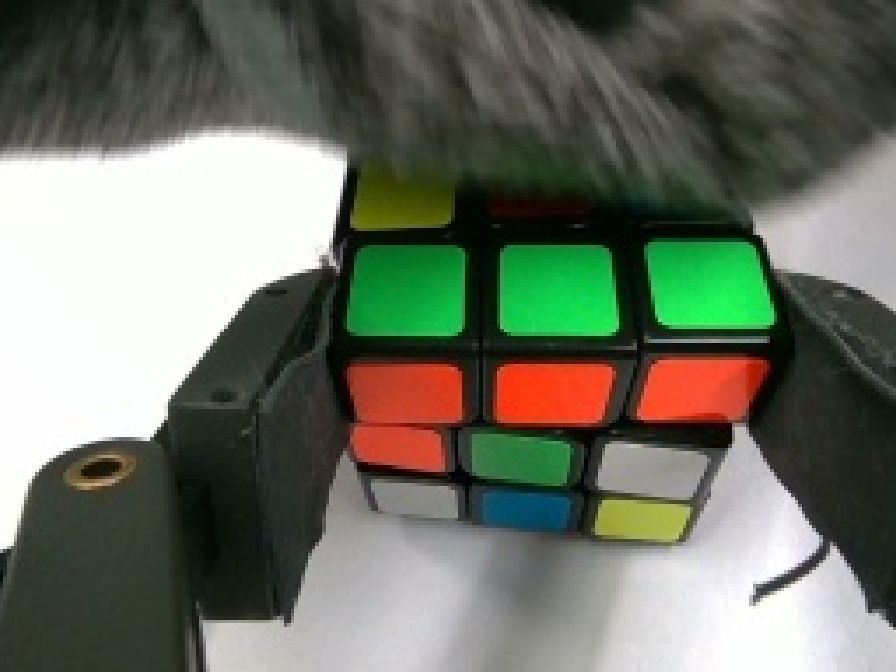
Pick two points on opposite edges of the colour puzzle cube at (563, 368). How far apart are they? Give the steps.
True span ≈ 5.2 cm
Opposite edges: (332, 330), (750, 400)
Span in pixels = √((750 - 332)² + (400 - 330)²) = 424 px
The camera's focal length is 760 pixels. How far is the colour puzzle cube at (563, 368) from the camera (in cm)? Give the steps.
Depth = focal length · true span / span in pixels = 760 · 5.2 / 424 = 9.3 cm
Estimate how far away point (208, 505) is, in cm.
7.1
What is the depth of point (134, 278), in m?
0.179
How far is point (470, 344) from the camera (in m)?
0.090
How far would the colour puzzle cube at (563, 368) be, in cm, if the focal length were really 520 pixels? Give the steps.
Depth = focal length · true span / span in pixels = 520 · 5.2 / 424 = 6.4 cm
